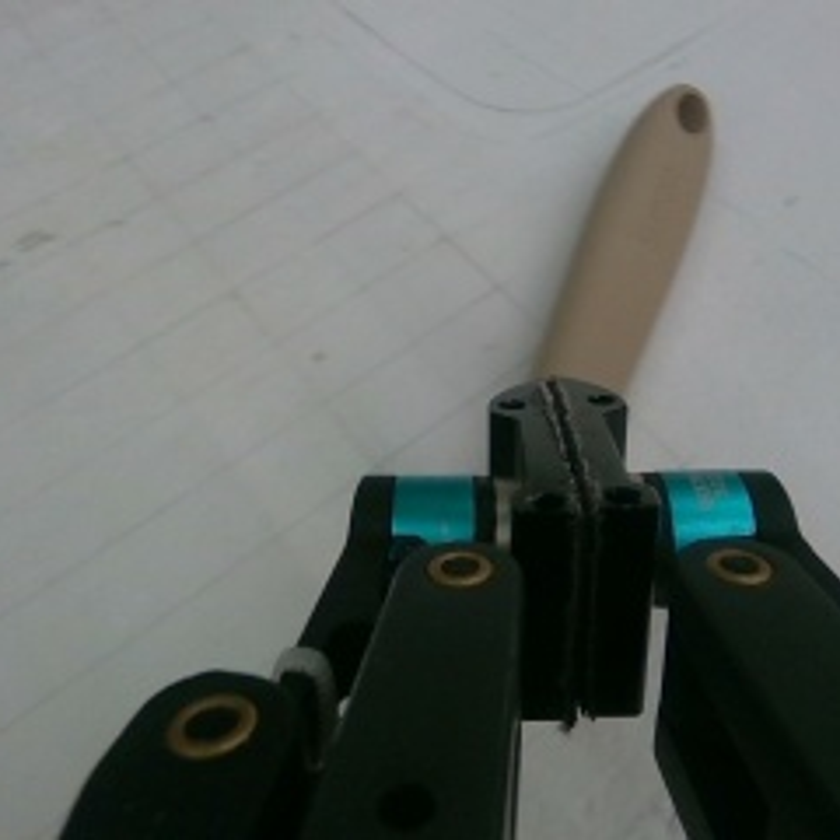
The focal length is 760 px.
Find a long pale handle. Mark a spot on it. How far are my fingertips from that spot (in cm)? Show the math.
Where the fingertips would meet: pixel (532, 463), depth ≈ 11.2 cm
Long pale handle: pixel (638, 222), depth ≈ 17.2 cm
Ahead = object depth - fingertip depth = 17.2 - 11.2 = 6.0 cm
Right of the fingertips ≈ 2.9 cm
Down from the fingertips ≈ -5.1 cm
Straight-line distance = √(ahead² + right² + down²) = √(6.0² + 2.9² + (-5.1)²) = 8.4 cm
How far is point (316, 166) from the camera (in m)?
0.20
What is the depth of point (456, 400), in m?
0.16
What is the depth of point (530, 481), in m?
0.08
